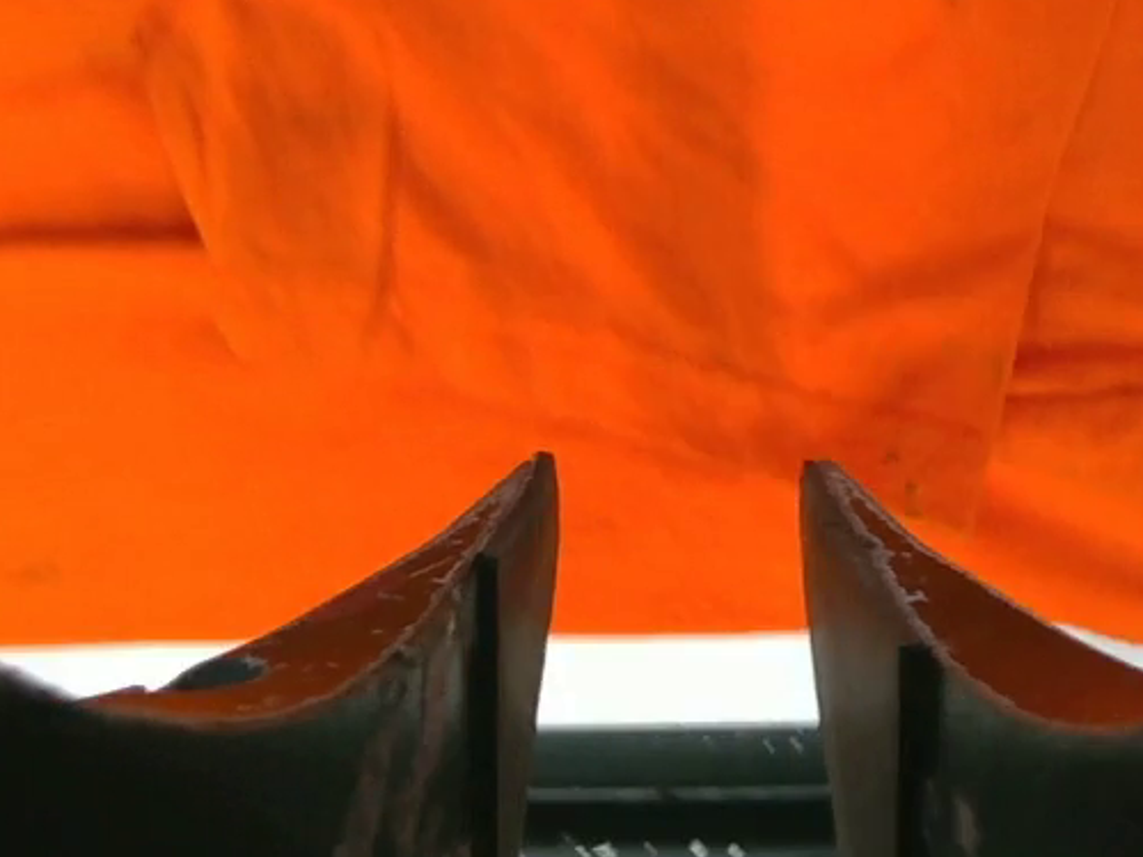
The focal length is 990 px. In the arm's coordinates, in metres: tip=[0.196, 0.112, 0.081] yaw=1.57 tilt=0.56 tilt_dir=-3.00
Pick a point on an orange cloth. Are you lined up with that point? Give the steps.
Orange cloth: pixel (356, 138)
Spot straight below the gripper: (711, 338)
Gap right in the image ≈ -0.073 m
Gap up in the image ≈ 0.041 m
Image right, in the arm's axes = (cos(yaw), sin(yaw)) = (cos(1.57), sin(1.57)) = (0.001, 1.000)
Image up, in the arm's axes = (-sin(yaw), cos(yaw)) = (-1.000, 0.001)
Move = gap right * image right + gap up * image up = -0.073 * (0.001, 1.000) + 0.041 * (-1.000, 0.001) = (-0.041, -0.073) m
Target = tip + move = (0.196, 0.112) + (-0.041, -0.073) = (0.155, 0.039) m
Distance to move = sqrt((-0.041)^2 + (-0.073)^2) = 0.084 m
Lined up (within 0.02 m)? 0.084 >= 0.02, so no
